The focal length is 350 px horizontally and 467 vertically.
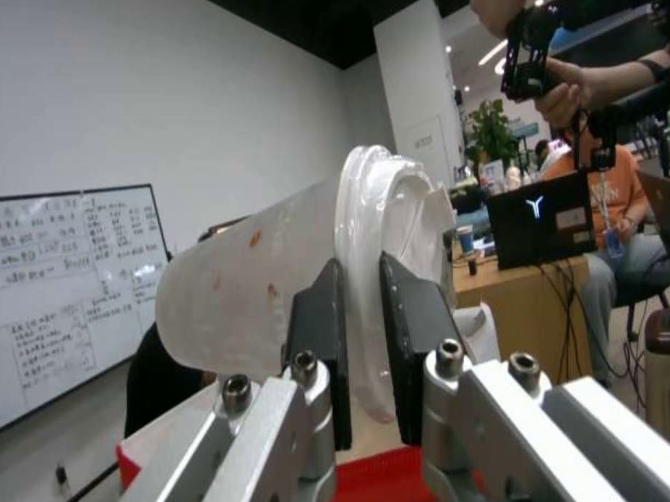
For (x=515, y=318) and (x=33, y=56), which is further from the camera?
(x=33, y=56)

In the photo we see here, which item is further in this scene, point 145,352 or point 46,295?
point 46,295

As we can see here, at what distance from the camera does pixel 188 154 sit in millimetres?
3205

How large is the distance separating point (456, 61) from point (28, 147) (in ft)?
19.623

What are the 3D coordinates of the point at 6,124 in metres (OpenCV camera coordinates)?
(-1.958, -0.565, 2.049)

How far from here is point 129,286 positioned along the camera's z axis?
245.2cm

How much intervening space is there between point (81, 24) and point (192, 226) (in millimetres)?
1369

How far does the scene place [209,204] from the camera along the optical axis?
10.926ft

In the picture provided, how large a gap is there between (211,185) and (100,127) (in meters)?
1.027

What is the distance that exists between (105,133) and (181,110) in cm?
78.6

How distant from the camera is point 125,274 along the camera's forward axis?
2440 millimetres

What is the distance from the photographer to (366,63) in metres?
6.343

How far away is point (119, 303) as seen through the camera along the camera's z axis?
237.3 centimetres

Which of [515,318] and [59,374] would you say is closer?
[515,318]

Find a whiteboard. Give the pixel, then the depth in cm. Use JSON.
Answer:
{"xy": [65, 281], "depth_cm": 209.4}

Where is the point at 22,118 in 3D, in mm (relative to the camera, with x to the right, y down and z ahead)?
(-1928, -616, 2125)

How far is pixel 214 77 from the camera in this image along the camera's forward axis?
3684 millimetres

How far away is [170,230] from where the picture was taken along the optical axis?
291.8 centimetres

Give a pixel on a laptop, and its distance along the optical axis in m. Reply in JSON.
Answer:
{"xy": [541, 220], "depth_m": 1.404}
